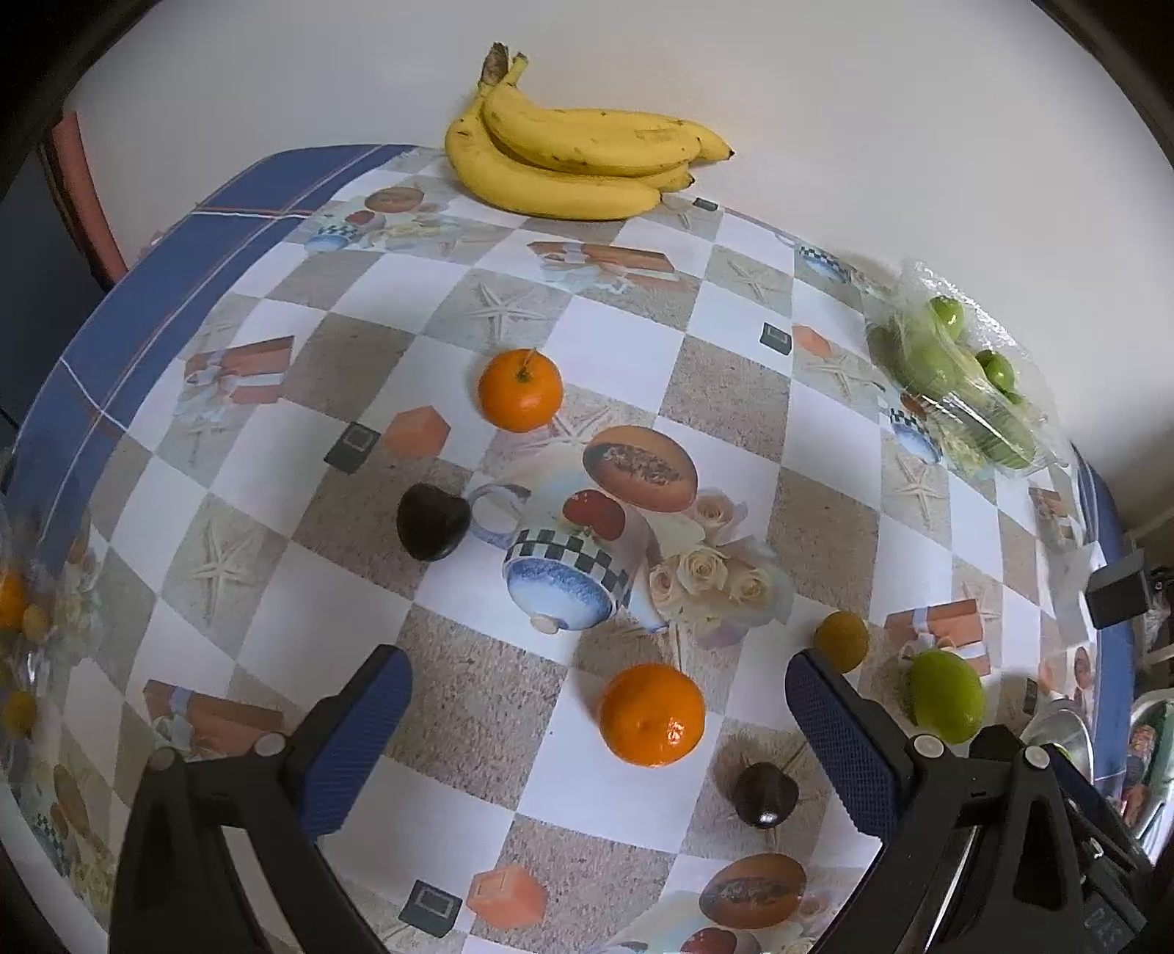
<question>From the camera's view, is it untrue that the smaller orange near column 519, row 389 is not to the left of the dark cherry near column 764, row 793?</question>
<answer>yes</answer>
<question>If the dark cherry near column 764, row 793 were packed so it is in the same image column as the green fruit near column 947, row 693, would that mean pushing it right?</question>
<answer>yes</answer>
<question>If the image were displayed upside down on a monitor, which of the green fruit near column 947, row 693 or the dark fruit near column 434, row 518 would a viewer see further down the screen?</question>
<answer>the dark fruit</answer>
<question>An arm moving in from the image's left side grabs the first object it reaches horizontally. Which is it, the green fruit near column 947, row 693 or the dark fruit near column 434, row 518?</question>
<answer>the dark fruit</answer>
<question>Taking image rows numbered from the top, is the row of the dark cherry near column 764, row 793 minus the row of the smaller orange near column 519, row 389 positive or negative?</question>
<answer>positive</answer>
